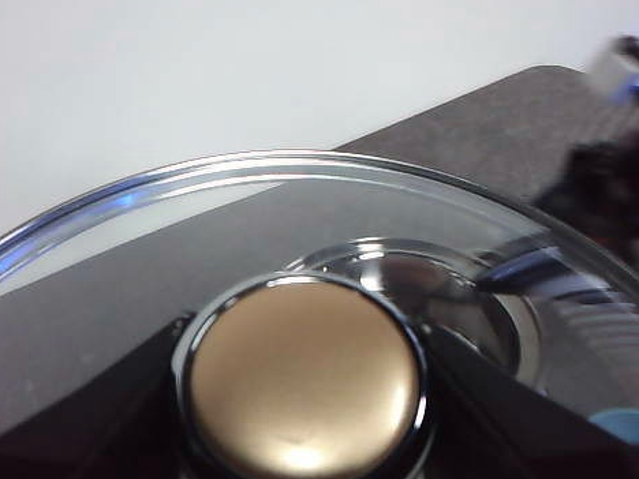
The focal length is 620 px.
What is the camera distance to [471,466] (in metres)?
0.095

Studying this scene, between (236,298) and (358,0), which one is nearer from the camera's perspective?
(236,298)

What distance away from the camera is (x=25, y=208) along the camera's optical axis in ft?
2.570

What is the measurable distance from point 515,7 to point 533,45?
4.15 inches

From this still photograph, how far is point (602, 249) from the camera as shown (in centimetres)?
19.0

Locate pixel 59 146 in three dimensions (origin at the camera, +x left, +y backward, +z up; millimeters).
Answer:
(326, -765, 116)

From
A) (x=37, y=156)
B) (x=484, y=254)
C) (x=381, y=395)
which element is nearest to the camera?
(x=381, y=395)

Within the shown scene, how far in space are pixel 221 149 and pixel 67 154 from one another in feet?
0.714

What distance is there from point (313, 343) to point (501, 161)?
0.882m

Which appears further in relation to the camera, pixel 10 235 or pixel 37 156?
pixel 37 156

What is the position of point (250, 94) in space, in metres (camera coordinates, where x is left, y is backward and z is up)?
(0.099, -0.879, 0.208)

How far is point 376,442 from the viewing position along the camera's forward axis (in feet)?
0.290

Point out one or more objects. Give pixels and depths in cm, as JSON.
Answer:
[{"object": "lid", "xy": [129, 273], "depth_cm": 69.9}]

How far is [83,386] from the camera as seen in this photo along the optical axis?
9.7cm

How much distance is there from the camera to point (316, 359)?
9.7cm

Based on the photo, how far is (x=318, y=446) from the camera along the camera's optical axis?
88mm

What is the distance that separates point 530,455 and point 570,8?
124.2 cm

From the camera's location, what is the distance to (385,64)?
38.70 inches
